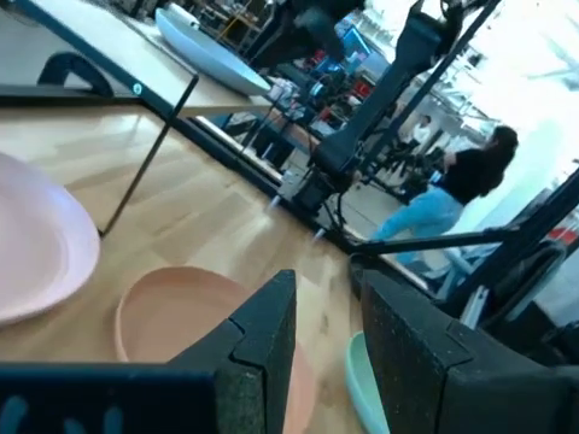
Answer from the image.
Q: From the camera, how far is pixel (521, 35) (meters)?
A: 3.793 meters
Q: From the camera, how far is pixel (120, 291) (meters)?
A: 0.341 meters
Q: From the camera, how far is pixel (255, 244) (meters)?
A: 0.573 meters
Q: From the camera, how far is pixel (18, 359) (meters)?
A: 0.244 meters
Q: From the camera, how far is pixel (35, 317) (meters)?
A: 0.273 meters
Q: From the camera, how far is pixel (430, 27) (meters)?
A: 0.627 meters
